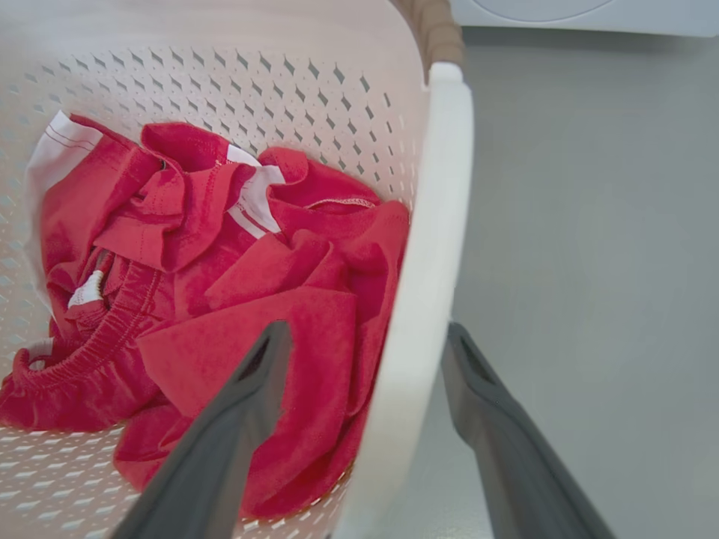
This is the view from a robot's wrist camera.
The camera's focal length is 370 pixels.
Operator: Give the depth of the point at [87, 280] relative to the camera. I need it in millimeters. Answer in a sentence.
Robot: From the viewpoint of this photo, the point at [87, 280] is 216mm away.
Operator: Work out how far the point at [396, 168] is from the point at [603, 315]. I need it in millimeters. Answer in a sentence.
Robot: The 3D distance between the point at [396, 168] and the point at [603, 315] comes to 129mm.
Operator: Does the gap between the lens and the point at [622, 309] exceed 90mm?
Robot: yes
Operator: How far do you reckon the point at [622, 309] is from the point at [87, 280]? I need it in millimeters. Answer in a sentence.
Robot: A straight line from the point at [622, 309] to the point at [87, 280] would be 299mm long.
